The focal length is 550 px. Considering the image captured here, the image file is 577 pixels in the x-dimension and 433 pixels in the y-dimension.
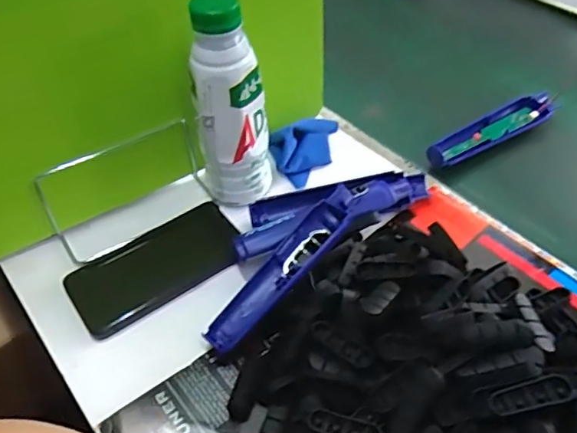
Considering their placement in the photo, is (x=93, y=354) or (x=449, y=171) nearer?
(x=93, y=354)

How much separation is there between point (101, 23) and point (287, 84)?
24.1cm

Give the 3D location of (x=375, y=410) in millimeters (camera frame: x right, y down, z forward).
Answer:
(57, 127, 363)

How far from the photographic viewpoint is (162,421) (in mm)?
399

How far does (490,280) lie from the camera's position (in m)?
0.450

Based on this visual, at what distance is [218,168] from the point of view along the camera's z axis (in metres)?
0.508

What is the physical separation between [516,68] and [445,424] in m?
0.571

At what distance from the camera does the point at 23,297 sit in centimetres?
47.8

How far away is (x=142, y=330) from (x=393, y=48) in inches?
20.99

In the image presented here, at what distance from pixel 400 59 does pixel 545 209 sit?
0.283 metres

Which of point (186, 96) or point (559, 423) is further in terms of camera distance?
point (186, 96)

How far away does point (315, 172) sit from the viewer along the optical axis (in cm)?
58.2

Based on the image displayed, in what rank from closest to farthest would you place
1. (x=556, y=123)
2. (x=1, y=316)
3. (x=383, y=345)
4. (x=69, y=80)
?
1. (x=383, y=345)
2. (x=69, y=80)
3. (x=556, y=123)
4. (x=1, y=316)

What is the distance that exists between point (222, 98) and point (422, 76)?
1.187ft

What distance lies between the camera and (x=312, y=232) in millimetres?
476

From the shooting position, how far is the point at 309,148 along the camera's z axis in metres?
0.586

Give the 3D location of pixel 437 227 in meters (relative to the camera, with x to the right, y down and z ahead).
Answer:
(0.134, 0.010, 0.496)

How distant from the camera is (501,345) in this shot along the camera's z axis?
36.2 cm

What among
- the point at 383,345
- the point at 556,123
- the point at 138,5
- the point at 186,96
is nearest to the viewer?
the point at 383,345

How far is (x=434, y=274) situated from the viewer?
41.9cm

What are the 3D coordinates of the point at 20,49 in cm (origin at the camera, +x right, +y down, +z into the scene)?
(-21.4, -13.3, 43.2)

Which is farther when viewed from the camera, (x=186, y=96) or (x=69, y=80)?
(x=186, y=96)

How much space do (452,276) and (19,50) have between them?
0.384m
